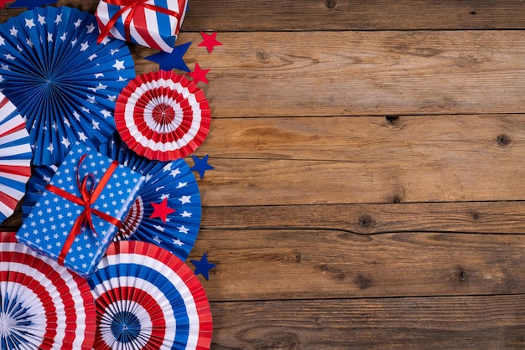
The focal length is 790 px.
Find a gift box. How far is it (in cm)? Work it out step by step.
Position in the image: (80, 209)
Endpoints: (50, 256), (114, 161)
Apparent span = sqrt((114 - 50)**2 + (256 - 161)**2) = 115 px
True span ~ 19.2 cm
Distance from the camera = focal length * true span / apparent span = 790 * 19.2 / 115 = 131.9 cm
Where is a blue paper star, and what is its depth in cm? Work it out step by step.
Position in the image: (171, 59)
Endpoints: (144, 59), (187, 50)
Apparent span = sqrt((187 - 144)**2 + (59 - 50)**2) = 44 px
True span ~ 8.1 cm
Distance from the camera = focal length * true span / apparent span = 790 * 8.1 / 44 = 145.4 cm
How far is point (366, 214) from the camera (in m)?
1.46
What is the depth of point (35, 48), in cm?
141.3
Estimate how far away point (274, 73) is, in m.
1.49
